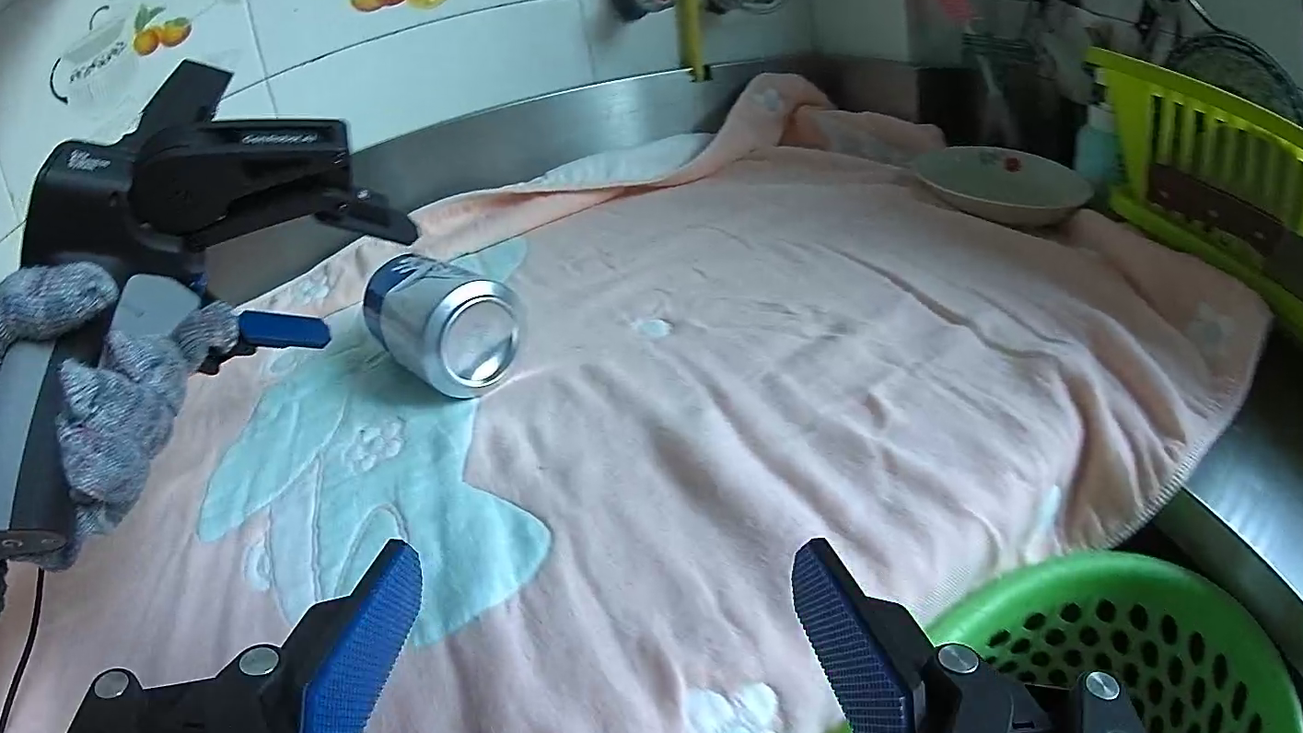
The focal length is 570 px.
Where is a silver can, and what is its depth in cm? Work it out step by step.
Pixel: (453, 325)
Opposite edges: (420, 377), (461, 268)
Span in pixels = sqrt((461 - 420)**2 + (377 - 268)**2) = 116 px
Physical span ~ 6.0 cm
Depth = focal length * physical span / span in pixels = 570 * 6.0 / 116 = 29.5 cm
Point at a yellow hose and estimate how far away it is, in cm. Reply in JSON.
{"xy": [688, 9], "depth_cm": 52.0}
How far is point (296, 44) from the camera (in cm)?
40.2
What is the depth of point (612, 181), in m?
0.518
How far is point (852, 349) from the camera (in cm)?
27.5
